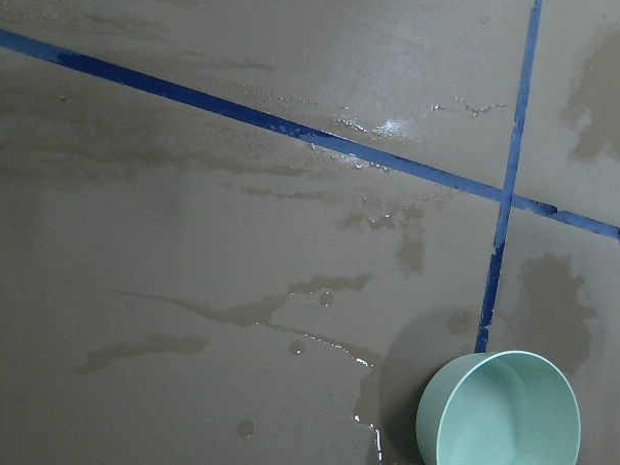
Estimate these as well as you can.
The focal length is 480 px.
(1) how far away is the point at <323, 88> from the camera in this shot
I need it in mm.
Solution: The camera is 328 mm from the point at <323, 88>.
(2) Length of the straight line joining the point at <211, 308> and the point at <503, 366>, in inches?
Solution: Close to 8.6 in.
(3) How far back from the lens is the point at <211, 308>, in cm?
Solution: Maybe 29.9 cm.
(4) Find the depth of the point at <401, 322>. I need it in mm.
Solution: That's 343 mm.
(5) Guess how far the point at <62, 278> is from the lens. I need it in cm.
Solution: Around 27.3 cm.
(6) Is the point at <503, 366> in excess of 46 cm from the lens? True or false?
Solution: False
